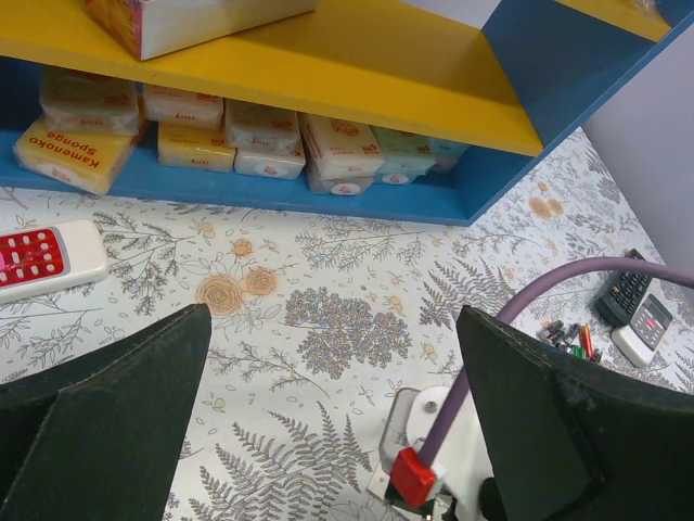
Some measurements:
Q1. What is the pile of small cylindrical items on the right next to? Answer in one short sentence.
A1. The pile is next to two small handheld devices with buttons.

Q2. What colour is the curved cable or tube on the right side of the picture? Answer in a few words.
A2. Dull purple

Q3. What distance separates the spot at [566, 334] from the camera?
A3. 50.7 centimeters.

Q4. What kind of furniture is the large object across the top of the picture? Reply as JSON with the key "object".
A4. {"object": "shelf"}

